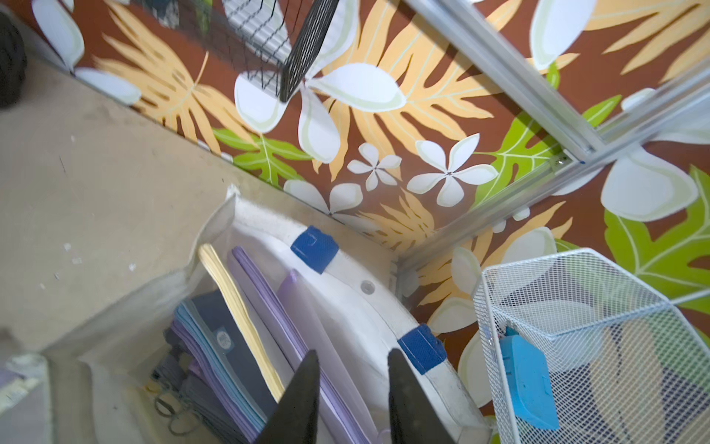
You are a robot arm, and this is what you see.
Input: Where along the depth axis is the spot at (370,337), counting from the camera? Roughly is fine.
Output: 11 inches
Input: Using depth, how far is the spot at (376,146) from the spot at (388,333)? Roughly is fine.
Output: 11 inches
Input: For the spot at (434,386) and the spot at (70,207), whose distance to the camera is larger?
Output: The spot at (70,207)
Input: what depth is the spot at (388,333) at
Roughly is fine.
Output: 10 inches
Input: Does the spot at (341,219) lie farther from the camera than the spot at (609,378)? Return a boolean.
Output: True
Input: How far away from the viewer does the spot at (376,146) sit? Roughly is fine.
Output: 16 inches
